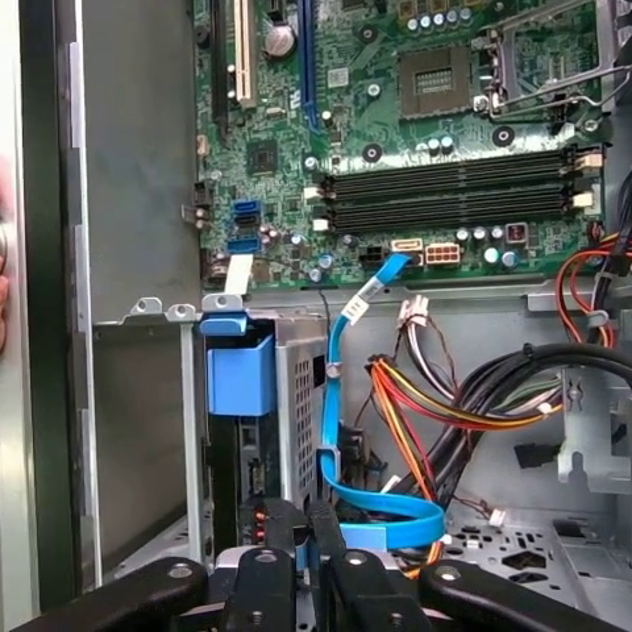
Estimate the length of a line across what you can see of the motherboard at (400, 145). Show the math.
True size ≈ 24.1 cm
Edges: (198, 145), (602, 145)
Apparent size = 602 - 198 = 404 px
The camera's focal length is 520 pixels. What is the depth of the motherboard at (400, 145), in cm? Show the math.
Distance = focal length * true size / apparent size = 520 * 24.1 / 404 = 31.0 cm
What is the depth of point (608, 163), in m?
0.29
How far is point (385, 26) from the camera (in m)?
0.32
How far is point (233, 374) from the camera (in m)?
0.20
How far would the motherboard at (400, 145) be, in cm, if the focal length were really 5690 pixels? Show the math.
Distance = focal length * true size / apparent size = 5690 * 24.1 / 404 = 339.4 cm
